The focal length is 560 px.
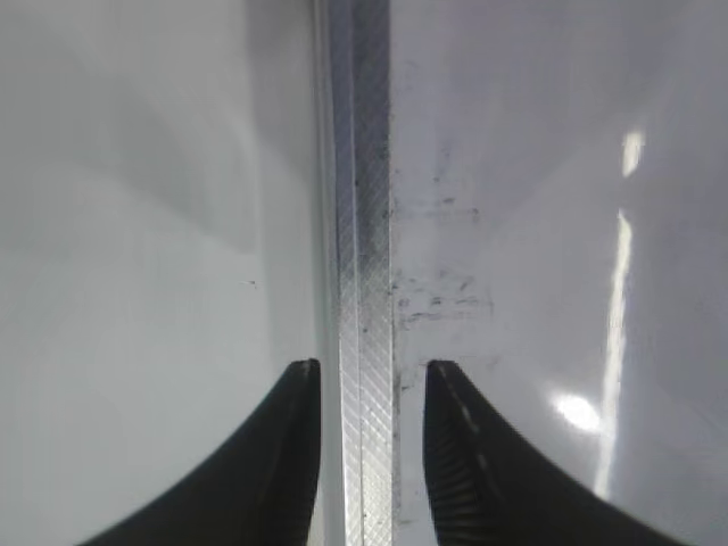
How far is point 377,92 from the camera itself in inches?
5.59

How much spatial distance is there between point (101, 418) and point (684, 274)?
0.604 feet

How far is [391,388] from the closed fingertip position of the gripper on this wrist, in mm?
45

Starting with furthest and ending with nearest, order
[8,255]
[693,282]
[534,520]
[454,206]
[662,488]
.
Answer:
[662,488] > [693,282] > [454,206] > [8,255] > [534,520]

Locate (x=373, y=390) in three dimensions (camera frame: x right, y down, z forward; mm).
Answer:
(3, 40, 163)

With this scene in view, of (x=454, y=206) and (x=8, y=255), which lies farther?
(x=454, y=206)

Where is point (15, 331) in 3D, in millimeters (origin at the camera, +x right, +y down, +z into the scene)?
(-85, 19, 138)

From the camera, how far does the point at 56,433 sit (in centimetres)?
14.7

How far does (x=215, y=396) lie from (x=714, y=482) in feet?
0.652

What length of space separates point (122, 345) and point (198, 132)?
5.9cm

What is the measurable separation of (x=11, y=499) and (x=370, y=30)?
0.501 ft

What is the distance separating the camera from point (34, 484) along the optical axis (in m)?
0.149

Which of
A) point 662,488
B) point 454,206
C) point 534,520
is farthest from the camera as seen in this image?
point 662,488

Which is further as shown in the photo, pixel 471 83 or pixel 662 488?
pixel 662 488

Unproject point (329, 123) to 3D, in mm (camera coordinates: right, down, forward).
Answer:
(-9, -34, 143)

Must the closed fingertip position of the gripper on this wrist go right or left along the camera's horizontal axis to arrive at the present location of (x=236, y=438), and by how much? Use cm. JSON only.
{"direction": "left", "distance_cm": 2.2}

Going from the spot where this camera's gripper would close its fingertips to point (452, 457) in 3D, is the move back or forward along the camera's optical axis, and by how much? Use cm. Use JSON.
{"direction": "back", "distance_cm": 2.6}

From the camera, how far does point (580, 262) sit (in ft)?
0.571

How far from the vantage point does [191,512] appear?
66 mm

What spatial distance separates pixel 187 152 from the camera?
0.459 feet

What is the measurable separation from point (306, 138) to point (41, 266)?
72mm

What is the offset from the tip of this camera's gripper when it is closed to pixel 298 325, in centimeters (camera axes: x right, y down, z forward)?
(-2.2, -1.5, 4.1)

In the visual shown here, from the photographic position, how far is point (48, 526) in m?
0.153

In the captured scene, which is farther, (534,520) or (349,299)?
(349,299)

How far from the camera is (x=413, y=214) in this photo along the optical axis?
153mm

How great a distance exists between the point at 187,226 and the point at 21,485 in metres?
0.081

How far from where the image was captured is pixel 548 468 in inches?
3.09
